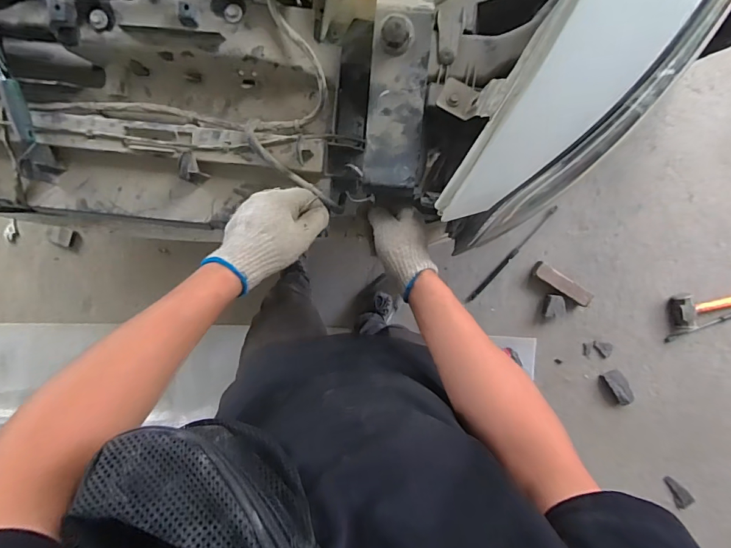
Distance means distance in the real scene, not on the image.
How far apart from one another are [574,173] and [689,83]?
1165 mm

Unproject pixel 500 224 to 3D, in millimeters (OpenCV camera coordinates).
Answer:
(164, -60, 507)

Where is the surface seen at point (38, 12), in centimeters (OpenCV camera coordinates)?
(-37.4, -30.0, 47.7)

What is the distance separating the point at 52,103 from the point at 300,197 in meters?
0.334

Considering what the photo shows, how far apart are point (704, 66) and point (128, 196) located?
5.194 ft

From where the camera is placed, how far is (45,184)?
510 mm

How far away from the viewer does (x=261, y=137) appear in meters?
0.483

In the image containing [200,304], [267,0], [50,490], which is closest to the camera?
[50,490]

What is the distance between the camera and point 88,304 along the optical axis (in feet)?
4.517

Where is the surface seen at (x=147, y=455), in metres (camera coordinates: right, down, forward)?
(-0.130, 0.108, 0.248)

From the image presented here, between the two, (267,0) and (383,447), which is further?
(267,0)

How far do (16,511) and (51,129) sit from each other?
42.3 centimetres

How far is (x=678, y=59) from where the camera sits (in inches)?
17.11

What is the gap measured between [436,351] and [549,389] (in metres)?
1.174

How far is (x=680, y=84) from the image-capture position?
49.53 inches

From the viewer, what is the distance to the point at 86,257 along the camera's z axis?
1351 mm

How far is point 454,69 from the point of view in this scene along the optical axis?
494mm

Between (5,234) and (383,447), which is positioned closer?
(383,447)

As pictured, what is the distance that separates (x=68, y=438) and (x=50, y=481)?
0.029m

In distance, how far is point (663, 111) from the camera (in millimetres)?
1257

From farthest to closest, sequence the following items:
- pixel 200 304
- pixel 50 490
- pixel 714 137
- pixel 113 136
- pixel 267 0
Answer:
pixel 714 137, pixel 113 136, pixel 267 0, pixel 200 304, pixel 50 490

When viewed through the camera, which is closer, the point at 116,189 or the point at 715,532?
the point at 116,189

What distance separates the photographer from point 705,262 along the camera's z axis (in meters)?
1.481
